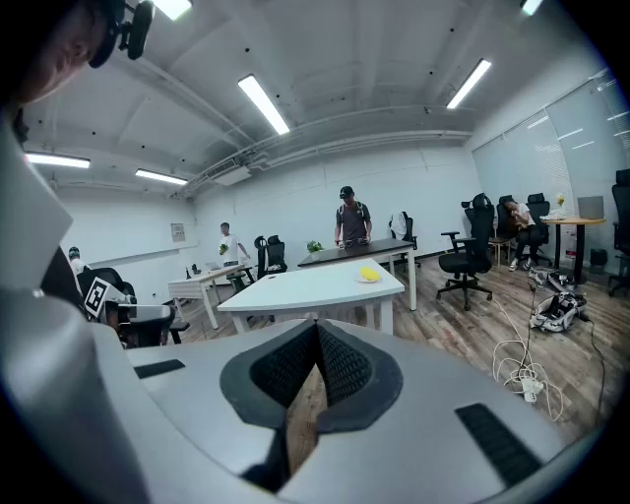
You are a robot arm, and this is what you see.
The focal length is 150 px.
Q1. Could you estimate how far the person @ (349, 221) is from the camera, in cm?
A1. 214 centimeters

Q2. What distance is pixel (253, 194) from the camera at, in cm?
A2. 391 centimeters

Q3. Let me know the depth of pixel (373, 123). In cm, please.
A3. 289 centimeters

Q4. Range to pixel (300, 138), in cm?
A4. 322 centimeters

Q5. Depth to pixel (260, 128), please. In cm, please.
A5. 278 centimeters

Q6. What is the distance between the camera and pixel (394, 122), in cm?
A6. 278 centimeters

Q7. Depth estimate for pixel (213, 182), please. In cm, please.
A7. 403 centimeters

